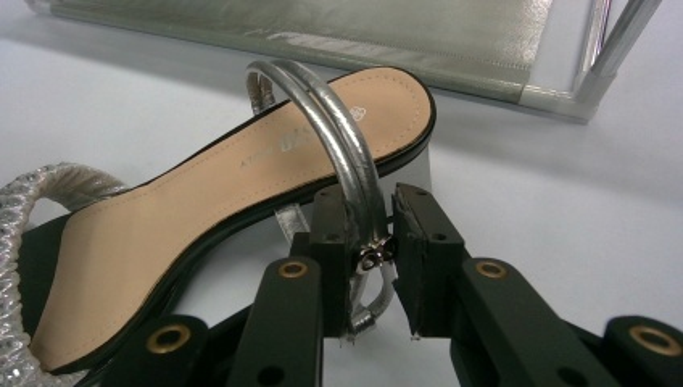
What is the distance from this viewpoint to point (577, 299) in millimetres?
138

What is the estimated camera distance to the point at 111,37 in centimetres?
30.2

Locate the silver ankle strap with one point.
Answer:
(339,137)

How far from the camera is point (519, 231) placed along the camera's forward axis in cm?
15.6

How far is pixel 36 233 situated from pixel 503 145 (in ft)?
0.790

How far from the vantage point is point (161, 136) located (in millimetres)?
225

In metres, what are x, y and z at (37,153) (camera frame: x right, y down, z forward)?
(-0.206, -0.027, 0.236)

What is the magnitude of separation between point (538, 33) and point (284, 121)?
7.15 inches

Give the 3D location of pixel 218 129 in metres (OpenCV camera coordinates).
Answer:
(-0.077, -0.040, 0.220)

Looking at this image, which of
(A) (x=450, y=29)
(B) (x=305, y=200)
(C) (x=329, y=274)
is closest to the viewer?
(C) (x=329, y=274)

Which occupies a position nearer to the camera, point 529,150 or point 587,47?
point 529,150

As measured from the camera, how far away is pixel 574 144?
0.175 meters

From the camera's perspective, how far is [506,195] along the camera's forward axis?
0.543ft

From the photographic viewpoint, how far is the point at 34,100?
0.269m

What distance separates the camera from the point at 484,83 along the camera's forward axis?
7.83 inches

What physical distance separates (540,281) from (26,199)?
21.3 centimetres

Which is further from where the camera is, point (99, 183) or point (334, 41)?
point (334, 41)

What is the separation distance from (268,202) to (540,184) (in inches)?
5.00
